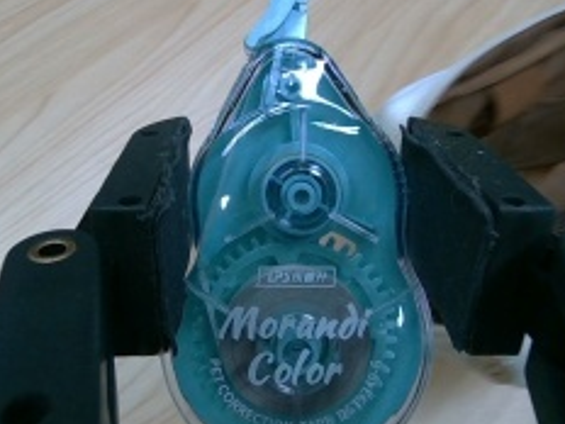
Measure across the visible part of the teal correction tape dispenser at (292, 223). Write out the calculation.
Actual size ≈ 3.7 cm
Opposite edges: (193, 209), (400, 239)
Size in the image = sqrt((400 - 193)^2 + (239 - 209)^2) = 209 px
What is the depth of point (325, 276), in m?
0.088
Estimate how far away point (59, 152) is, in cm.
27.6
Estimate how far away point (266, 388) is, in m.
0.083
